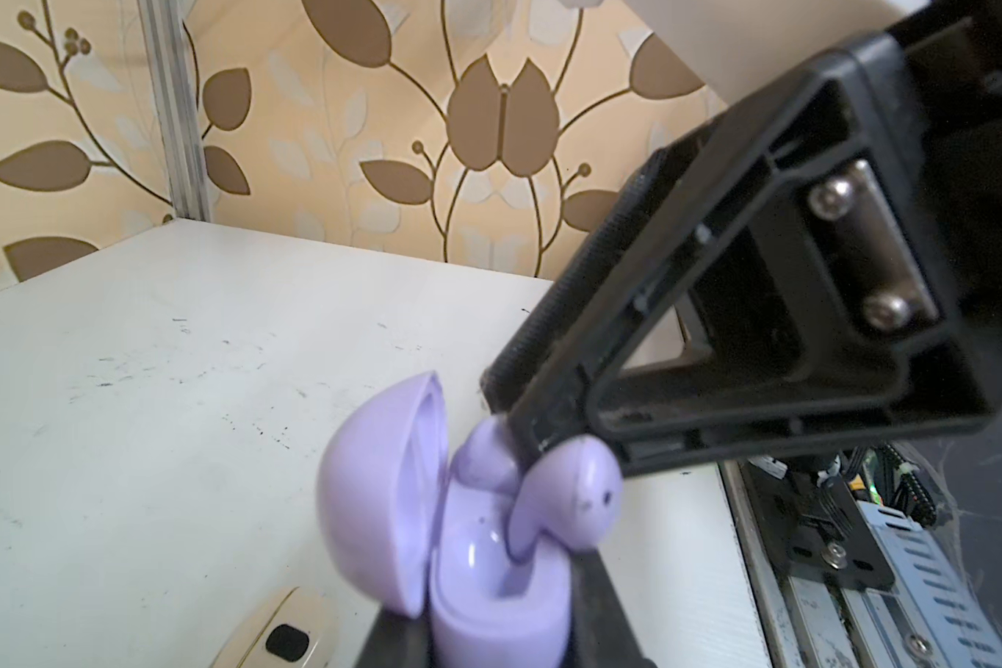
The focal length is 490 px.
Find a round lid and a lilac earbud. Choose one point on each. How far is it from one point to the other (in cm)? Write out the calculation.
Round lid: at (388, 450), depth ≈ 7.6 cm
Lilac earbud: at (569, 493), depth ≈ 8.2 cm
Difference in the image plane ≈ 3.0 cm
Depth difference = 8.2 − 7.6 = 0.6 cm
Distance = √(difference in the image plane² + depth difference²) = √(3.0² + 0.6²) = 3.1 cm
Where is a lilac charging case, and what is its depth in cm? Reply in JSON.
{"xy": [412, 530], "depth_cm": 7.4}
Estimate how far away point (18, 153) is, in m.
0.523
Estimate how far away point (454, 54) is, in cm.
61.8
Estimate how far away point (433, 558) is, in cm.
7.6
